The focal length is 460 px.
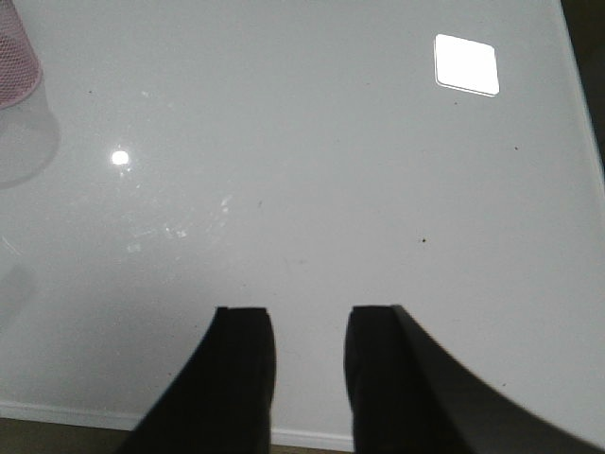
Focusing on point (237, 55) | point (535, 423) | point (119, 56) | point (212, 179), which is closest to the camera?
point (535, 423)

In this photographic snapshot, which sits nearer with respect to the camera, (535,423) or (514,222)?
(535,423)

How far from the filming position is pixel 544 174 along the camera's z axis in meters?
0.478

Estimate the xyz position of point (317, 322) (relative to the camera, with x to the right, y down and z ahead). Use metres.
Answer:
(0.014, 0.083, 0.366)

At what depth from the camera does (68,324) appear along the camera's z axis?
0.332 m

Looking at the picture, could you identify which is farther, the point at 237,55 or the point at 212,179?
the point at 237,55

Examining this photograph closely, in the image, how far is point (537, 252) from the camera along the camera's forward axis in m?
0.434

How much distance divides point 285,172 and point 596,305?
0.998 feet

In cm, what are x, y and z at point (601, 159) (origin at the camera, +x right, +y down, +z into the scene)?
(32.5, -6.1, 50.5)

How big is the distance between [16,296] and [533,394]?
399 mm

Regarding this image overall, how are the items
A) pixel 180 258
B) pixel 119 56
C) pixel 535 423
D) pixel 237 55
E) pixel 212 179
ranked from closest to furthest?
pixel 535 423
pixel 180 258
pixel 212 179
pixel 119 56
pixel 237 55

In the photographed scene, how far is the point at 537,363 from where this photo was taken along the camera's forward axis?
386mm

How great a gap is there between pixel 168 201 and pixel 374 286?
0.608ft

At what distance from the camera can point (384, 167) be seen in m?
0.444

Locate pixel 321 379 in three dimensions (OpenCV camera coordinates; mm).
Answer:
(17, 122, 348)

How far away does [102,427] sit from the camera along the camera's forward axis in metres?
0.309

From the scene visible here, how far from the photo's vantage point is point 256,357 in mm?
86

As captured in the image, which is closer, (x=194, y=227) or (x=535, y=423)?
(x=535, y=423)

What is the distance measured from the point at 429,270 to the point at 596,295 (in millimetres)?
160

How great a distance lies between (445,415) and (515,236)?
409 millimetres

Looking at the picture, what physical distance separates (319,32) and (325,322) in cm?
31.4

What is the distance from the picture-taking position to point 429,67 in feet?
1.687

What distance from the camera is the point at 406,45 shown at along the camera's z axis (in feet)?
1.715
